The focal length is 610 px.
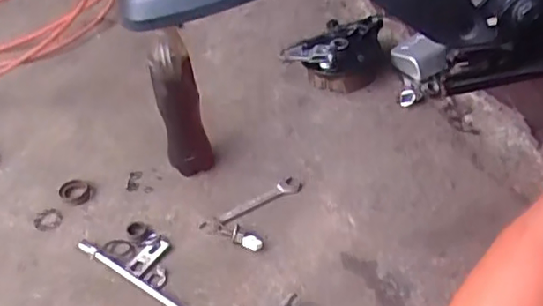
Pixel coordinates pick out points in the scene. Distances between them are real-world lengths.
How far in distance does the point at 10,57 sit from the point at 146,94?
33.2 cm

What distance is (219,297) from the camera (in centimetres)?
69.7

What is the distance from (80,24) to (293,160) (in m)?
0.657

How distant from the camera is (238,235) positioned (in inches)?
28.86

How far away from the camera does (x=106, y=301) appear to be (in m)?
0.695

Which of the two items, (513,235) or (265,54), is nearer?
(513,235)

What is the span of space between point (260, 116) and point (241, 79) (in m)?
0.193

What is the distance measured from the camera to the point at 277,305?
68.4cm

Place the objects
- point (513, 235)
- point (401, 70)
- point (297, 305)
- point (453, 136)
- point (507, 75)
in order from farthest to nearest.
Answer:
point (401, 70)
point (453, 136)
point (297, 305)
point (507, 75)
point (513, 235)

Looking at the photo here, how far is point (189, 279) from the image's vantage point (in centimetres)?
71.5

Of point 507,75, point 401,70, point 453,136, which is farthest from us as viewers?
point 401,70

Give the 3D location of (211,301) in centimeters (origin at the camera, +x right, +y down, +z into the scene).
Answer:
(-6.7, 16.7, 69.2)

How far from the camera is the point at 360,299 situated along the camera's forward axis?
67.5 cm

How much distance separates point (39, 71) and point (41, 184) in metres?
0.314

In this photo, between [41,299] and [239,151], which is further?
[239,151]

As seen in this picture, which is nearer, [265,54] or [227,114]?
[227,114]

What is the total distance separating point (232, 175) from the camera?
84.4cm

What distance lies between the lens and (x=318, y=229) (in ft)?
2.452

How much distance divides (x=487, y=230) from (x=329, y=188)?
0.199m

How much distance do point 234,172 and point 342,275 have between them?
0.229 m

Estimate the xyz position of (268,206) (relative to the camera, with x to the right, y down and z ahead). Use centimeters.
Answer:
(-0.4, 6.9, 78.9)

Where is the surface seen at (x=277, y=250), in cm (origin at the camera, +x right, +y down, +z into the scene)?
(0.7, 11.8, 73.7)

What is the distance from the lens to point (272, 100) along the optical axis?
2.970 feet
